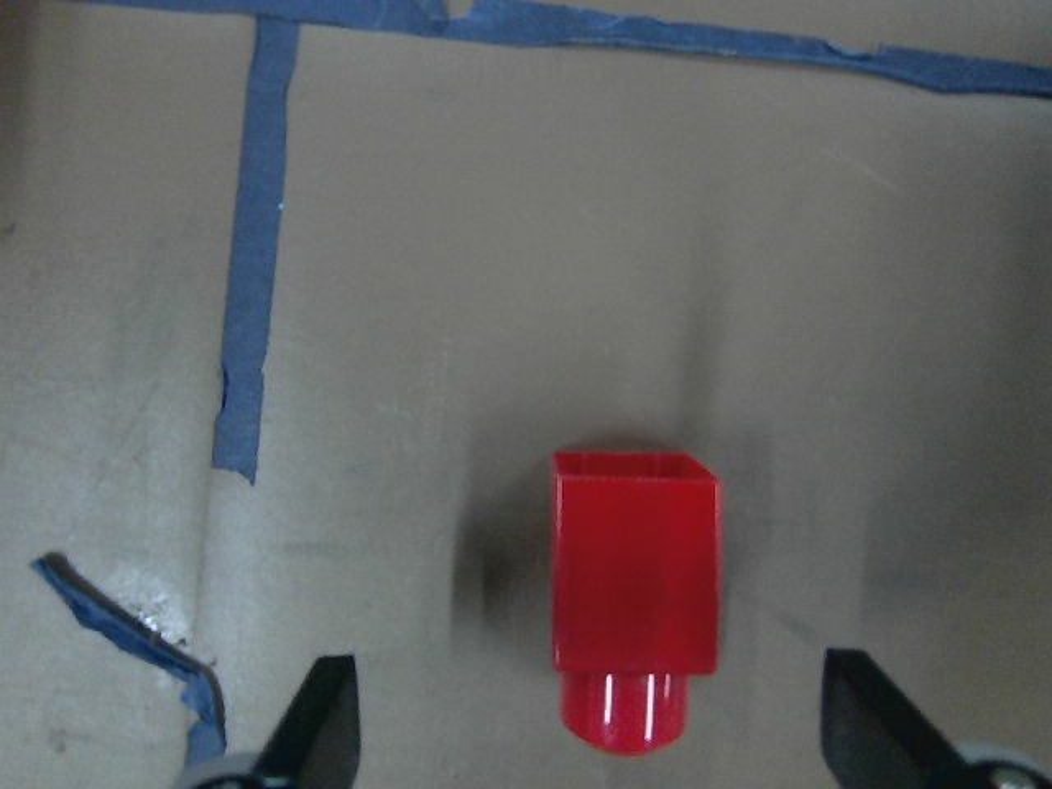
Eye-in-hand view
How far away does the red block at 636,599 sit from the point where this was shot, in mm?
~141 millimeters
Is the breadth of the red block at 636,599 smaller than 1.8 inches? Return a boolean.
true
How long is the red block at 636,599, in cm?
~5.9 centimeters
